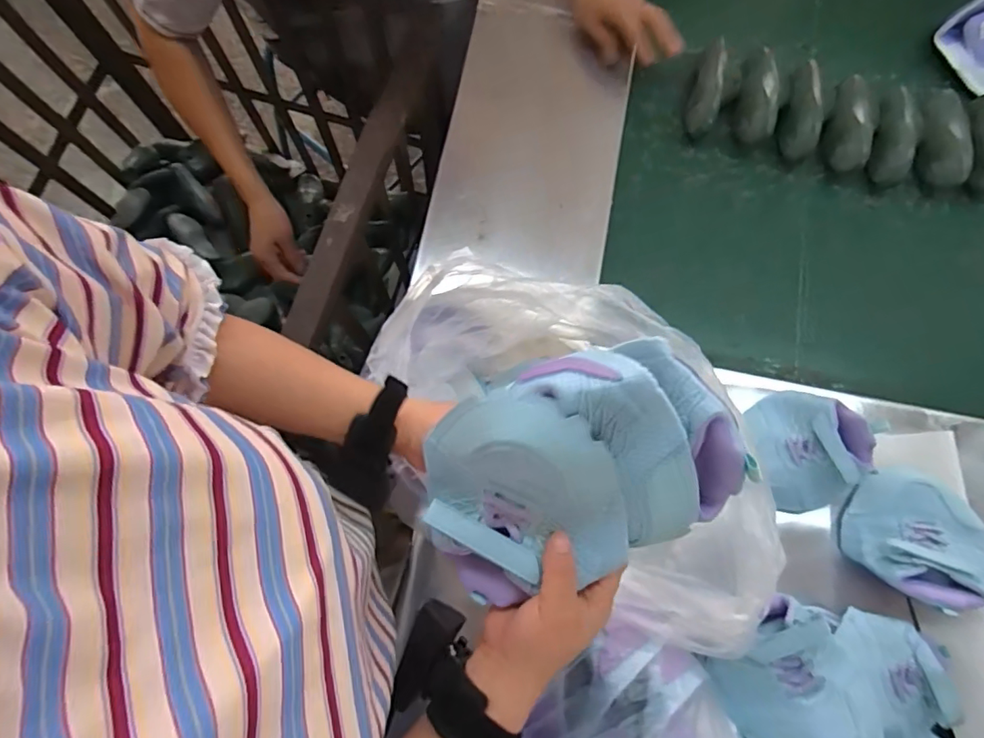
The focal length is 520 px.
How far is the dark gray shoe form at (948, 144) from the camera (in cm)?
77.3
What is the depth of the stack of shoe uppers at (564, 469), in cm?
33.1
